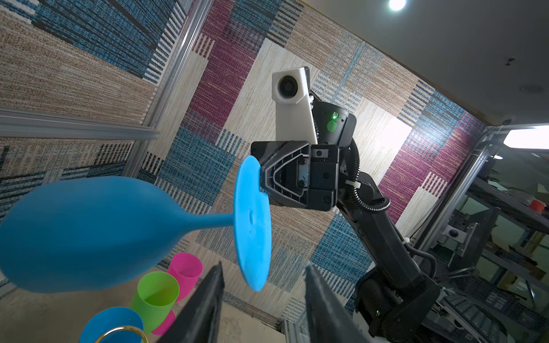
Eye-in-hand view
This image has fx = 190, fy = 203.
left-right and up-down from the gripper axis to the blue cup seen at column 115, row 317 ... Left: 25.4 centimetres; down: 28.2 centimetres
the blue cup seen at column 115, row 317 approach depth from the fingertips ... 12.9 centimetres
